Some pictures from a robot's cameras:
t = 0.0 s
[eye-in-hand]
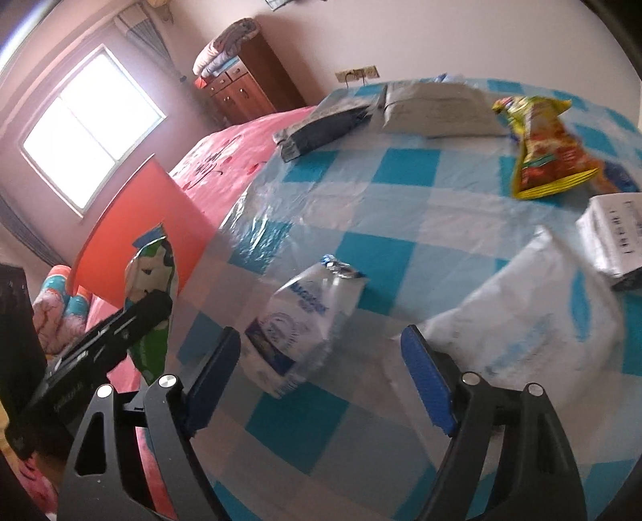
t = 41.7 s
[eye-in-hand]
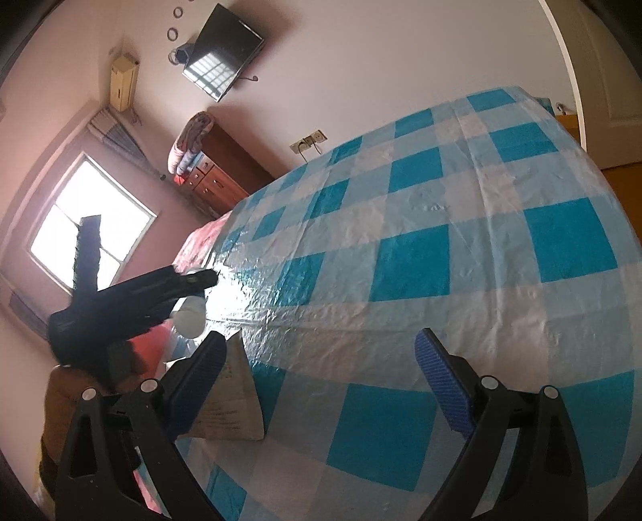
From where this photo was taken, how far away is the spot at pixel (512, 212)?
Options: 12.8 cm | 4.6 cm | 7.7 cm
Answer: 12.8 cm
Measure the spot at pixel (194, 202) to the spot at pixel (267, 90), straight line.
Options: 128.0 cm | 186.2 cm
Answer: 186.2 cm
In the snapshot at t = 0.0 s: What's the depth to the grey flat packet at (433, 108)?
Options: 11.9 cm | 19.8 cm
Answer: 19.8 cm
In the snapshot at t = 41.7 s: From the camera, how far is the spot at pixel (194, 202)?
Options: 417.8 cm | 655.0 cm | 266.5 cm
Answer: 266.5 cm
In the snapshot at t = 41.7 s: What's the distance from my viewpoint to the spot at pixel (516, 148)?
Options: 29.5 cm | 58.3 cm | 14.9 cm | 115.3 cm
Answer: 14.9 cm
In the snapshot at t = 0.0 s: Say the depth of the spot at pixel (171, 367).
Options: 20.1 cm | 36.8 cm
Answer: 20.1 cm
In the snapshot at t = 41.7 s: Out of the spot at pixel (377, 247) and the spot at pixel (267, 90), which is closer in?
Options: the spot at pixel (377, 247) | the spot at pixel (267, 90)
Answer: the spot at pixel (377, 247)
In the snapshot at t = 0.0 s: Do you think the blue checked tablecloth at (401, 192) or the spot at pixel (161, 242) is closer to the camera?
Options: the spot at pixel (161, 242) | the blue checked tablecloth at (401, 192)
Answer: the spot at pixel (161, 242)
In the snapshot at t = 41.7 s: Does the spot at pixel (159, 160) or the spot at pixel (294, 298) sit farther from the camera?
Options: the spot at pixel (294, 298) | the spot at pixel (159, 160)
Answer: the spot at pixel (159, 160)
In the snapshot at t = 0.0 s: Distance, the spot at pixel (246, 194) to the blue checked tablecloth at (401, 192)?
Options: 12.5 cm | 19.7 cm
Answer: 19.7 cm
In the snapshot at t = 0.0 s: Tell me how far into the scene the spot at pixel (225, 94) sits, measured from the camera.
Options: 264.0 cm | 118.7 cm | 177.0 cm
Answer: 177.0 cm
